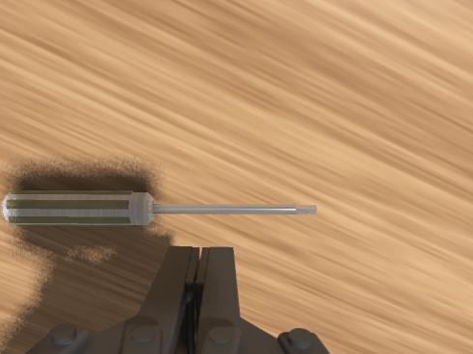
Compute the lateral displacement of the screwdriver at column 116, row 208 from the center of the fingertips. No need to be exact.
left 48 mm
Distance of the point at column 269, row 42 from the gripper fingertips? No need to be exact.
~118 mm
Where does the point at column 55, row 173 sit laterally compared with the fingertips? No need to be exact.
left 81 mm
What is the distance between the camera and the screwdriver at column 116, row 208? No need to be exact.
~217 mm
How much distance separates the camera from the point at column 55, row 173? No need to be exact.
~229 mm
